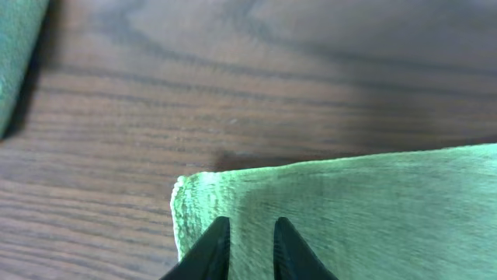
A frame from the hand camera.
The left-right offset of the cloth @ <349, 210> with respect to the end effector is 4.3 centimetres right.
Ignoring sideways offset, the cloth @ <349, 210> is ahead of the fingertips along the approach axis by 1.2 centimetres.
